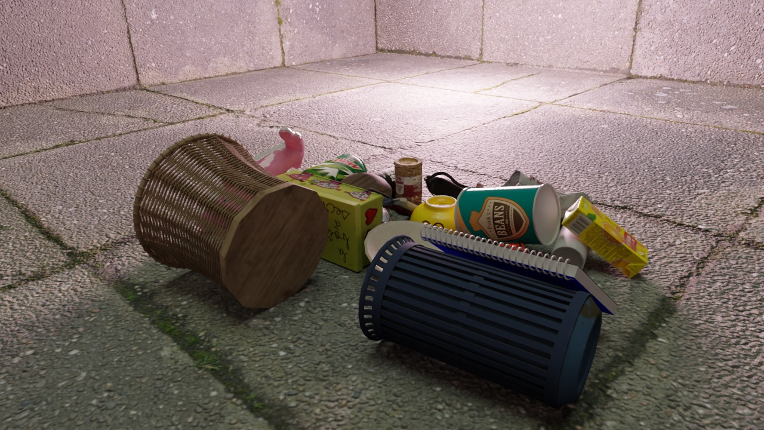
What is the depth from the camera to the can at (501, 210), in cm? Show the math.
Edges: (454, 214), (562, 214)
Real span across the line of sight ≈ 17.9 cm
Span in the image = 562 - 454 = 108 px
Focal length ≈ 550 px
Depth = focal length * real span / span in the image = 550 * 17.9 / 108 = 91.2 cm
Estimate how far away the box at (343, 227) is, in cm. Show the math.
Edges: (277, 177), (382, 210)
Real span across the line of sight ≈ 18.9 cm
Span in the image = sqrt((382 - 277)^2 + (210 - 177)^2) = 110 px
Depth = focal length * real span / span in the image = 550 * 18.9 / 110 = 94.5 cm
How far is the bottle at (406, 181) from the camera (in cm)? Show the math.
Edges: (412, 157), (412, 203)
Real span across the line of sight ≈ 9.3 cm
Span in the image = 203 - 157 = 46 px
Depth = focal length * real span / span in the image = 550 * 9.3 / 46 = 111.2 cm
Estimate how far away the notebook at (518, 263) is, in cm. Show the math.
Edges: (420, 230), (616, 304)
Real span across the line of sight ≈ 26.8 cm
Span in the image = sqrt((616 - 420)^2 + (304 - 230)^2) = 210 px
Depth = focal length * real span / span in the image = 550 * 26.8 / 210 = 70.2 cm
